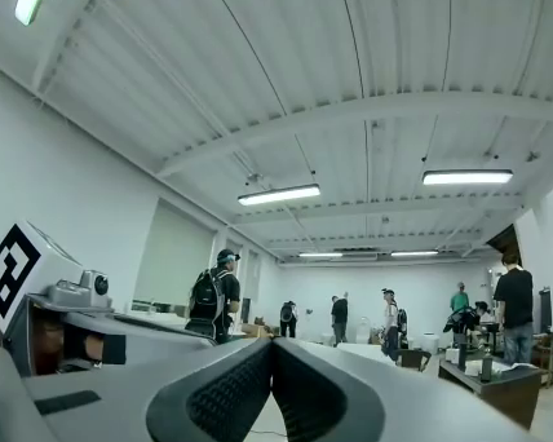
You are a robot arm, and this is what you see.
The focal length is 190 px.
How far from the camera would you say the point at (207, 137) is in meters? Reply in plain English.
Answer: Relative to the camera, the point at (207, 137) sits at a depth of 2.10 m.
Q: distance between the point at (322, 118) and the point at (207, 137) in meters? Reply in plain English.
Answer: The actual distance between the point at (322, 118) and the point at (207, 137) is close to 1.30 m.
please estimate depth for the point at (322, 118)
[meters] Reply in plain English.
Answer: The camera's distance to the point at (322, 118) comes out to 1.59 m.
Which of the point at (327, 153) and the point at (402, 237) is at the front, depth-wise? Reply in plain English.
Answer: Between the point at (327, 153) and the point at (402, 237), the one closer to the camera is the point at (327, 153).
